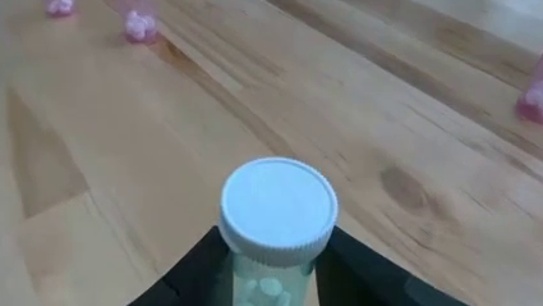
The white cap located at (279,201) has a width of 0.9in.
Along the camera's viewing axis, the white cap located at (279,201) is 3.5in out.
